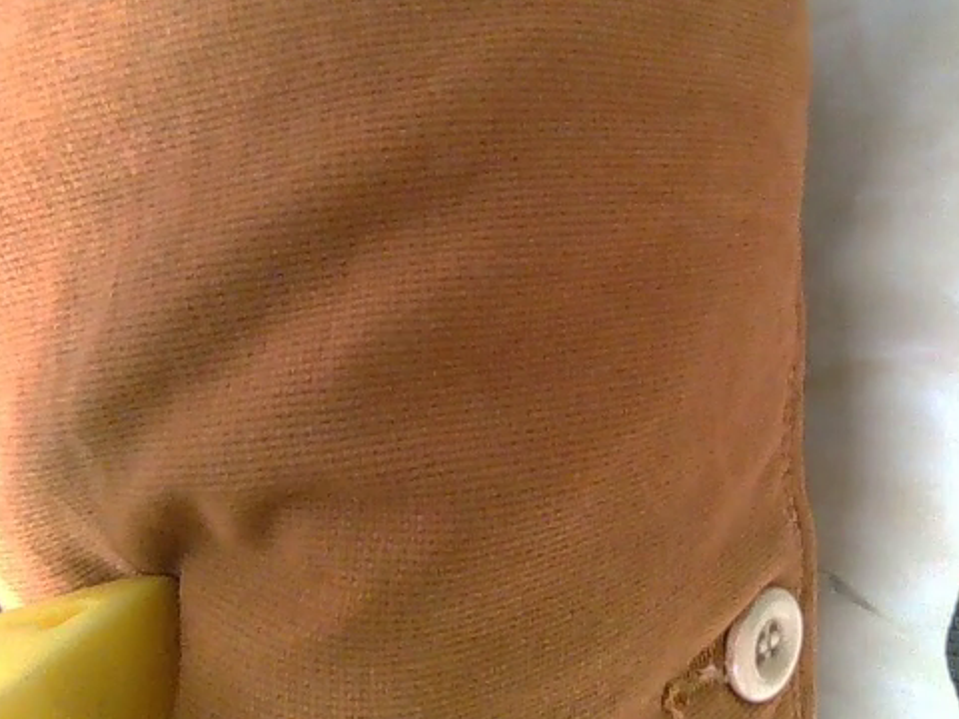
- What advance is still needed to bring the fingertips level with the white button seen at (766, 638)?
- ~0.4 in
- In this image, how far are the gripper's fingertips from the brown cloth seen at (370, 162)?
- ~2.3 in
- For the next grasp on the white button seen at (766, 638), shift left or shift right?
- Right
